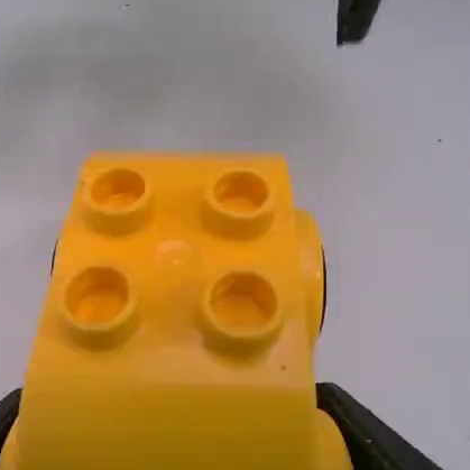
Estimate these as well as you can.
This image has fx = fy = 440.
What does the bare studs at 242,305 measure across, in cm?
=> approximately 1.2 cm
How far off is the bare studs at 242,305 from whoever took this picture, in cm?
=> approximately 7.0 cm
